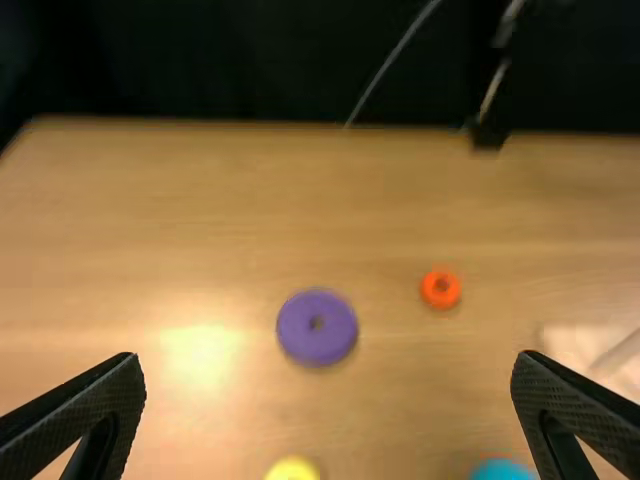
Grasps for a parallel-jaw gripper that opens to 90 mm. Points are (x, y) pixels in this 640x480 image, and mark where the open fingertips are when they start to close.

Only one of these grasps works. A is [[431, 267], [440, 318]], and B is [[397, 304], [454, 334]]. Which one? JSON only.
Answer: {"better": "A", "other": "misses"}

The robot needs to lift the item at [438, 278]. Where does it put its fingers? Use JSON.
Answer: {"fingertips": [[412, 279], [466, 306]]}

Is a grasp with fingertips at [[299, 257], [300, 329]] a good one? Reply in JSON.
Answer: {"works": false, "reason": "finger_hits_object"}

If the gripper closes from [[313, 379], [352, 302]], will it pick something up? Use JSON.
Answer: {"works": true}

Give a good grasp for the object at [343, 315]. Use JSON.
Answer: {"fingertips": [[270, 325], [363, 334]]}

